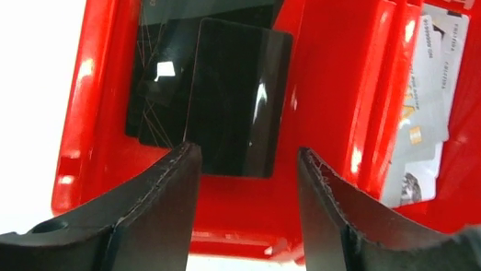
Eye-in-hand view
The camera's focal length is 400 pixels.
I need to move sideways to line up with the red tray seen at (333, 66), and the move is 40 mm right.
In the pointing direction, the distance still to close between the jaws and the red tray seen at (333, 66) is 56 mm.
